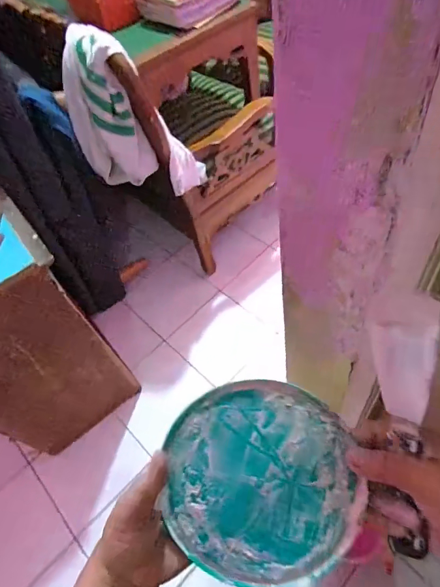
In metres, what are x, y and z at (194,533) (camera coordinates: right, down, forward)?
(-0.021, 0.192, 0.315)

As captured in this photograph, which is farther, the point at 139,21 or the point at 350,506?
the point at 139,21

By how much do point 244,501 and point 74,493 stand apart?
46.82 inches

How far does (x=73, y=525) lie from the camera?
4.149ft

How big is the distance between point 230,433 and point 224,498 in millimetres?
52

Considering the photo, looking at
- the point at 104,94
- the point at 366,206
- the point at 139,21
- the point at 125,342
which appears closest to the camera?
the point at 366,206

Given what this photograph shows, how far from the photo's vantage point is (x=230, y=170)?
1.319 m

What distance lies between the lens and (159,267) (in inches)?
59.63

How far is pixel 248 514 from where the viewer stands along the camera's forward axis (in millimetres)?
313

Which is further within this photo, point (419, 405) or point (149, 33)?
point (149, 33)

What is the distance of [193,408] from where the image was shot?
321mm

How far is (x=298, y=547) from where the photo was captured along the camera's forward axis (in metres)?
0.309

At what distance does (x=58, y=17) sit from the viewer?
105.6 centimetres

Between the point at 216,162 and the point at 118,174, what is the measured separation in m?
0.333

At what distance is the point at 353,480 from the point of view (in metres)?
0.305

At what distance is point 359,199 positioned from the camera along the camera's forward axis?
0.391 m

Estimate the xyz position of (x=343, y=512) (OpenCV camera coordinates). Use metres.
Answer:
(0.096, 0.170, 0.306)

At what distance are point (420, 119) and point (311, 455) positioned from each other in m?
0.271

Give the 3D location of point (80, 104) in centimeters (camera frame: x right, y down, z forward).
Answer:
(-34.6, -46.7, 97.3)

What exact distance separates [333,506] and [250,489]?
65 millimetres

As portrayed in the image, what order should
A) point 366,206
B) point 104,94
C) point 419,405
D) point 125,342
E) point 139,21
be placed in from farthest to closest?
point 125,342
point 139,21
point 104,94
point 366,206
point 419,405

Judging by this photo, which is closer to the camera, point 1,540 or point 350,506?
point 350,506

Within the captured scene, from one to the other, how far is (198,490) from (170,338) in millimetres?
1212
